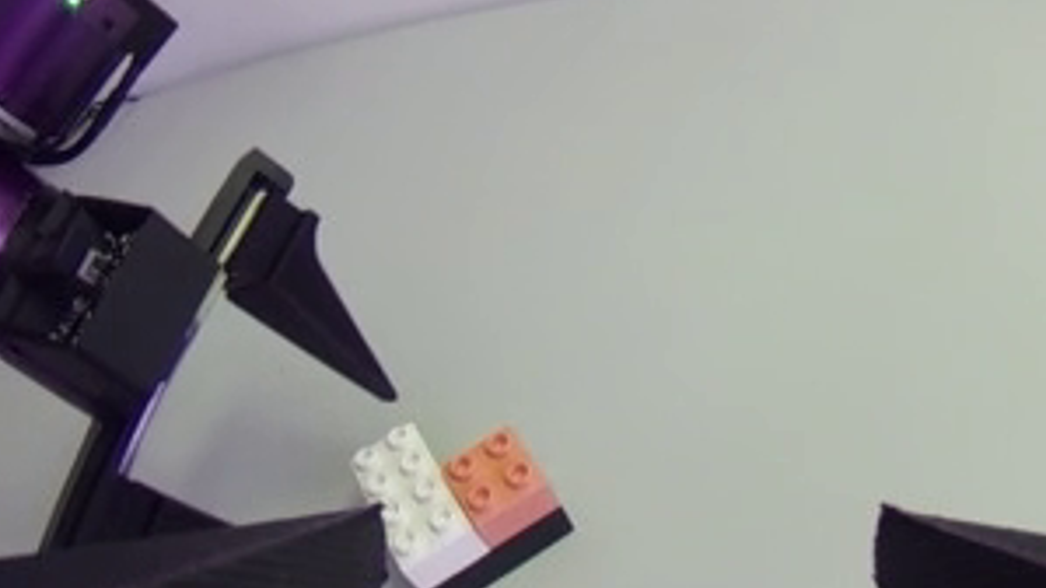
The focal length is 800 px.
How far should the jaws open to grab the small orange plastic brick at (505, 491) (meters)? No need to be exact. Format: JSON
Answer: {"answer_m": 0.03}
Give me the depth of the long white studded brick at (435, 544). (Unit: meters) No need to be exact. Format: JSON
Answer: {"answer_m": 0.27}
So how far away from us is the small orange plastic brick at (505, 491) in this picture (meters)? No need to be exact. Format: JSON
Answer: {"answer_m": 0.28}
